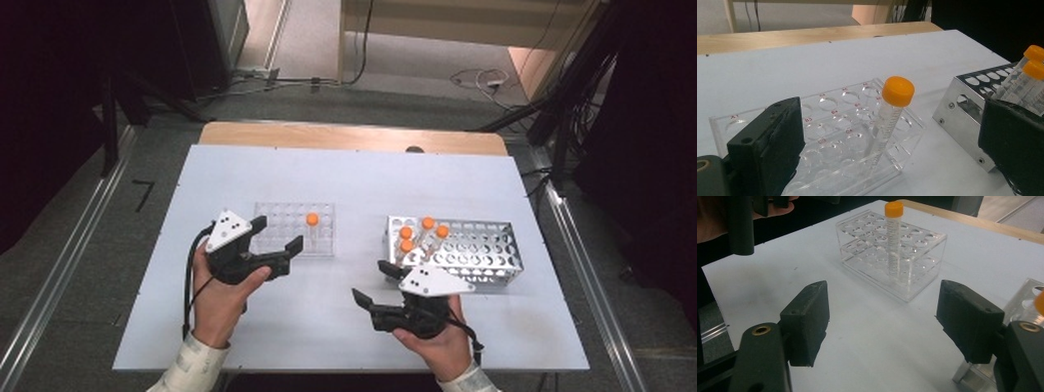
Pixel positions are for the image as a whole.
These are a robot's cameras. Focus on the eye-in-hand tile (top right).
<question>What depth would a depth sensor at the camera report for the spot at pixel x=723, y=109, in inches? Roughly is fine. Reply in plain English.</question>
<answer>Depth: 10 inches.</answer>
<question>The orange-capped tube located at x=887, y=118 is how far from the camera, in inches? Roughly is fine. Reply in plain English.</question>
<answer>6 inches, roughly.</answer>
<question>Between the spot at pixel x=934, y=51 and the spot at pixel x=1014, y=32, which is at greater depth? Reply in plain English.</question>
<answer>I'd go with the spot at pixel x=1014, y=32.</answer>
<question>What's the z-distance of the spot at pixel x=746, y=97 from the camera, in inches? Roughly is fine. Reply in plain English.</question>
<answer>The camera is 11 inches from the spot at pixel x=746, y=97.</answer>
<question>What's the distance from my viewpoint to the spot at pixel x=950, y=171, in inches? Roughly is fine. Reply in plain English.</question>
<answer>It's about 10 inches away.</answer>
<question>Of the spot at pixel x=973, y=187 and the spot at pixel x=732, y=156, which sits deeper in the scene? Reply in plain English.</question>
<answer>The spot at pixel x=973, y=187 is farther.</answer>
